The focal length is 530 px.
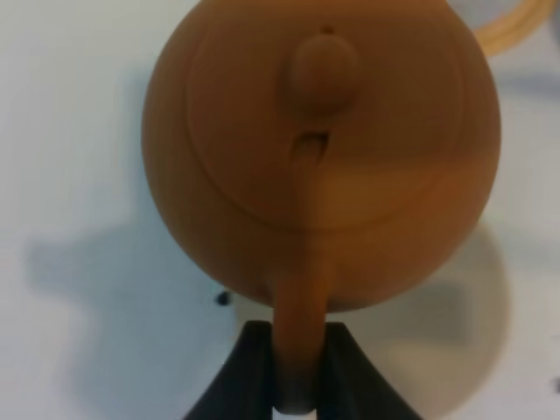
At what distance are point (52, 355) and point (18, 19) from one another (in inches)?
6.40

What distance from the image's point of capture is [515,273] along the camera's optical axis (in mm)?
198

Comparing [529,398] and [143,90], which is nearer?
[529,398]

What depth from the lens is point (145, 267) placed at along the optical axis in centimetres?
24.3

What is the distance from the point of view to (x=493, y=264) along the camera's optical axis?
0.656 feet

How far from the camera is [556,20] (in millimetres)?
193

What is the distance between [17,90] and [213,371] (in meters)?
0.163

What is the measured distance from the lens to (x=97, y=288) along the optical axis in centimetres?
25.1

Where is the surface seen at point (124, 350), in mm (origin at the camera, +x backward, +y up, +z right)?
(-248, -66, -71)

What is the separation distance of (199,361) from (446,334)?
0.106 m

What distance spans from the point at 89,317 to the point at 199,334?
0.056 metres

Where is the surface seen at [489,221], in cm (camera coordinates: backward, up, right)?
(-20.0, -0.6, 7.9)

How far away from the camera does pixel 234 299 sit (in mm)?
230

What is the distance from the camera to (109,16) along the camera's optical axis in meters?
0.245

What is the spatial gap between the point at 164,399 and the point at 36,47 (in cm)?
17.5

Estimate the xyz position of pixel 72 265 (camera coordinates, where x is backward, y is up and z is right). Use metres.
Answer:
(-0.254, -0.028, -0.098)

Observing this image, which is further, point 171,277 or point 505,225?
point 171,277

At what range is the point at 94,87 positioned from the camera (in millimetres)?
248

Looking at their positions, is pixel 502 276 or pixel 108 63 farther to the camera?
pixel 108 63

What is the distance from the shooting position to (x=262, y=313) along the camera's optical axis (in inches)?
8.83
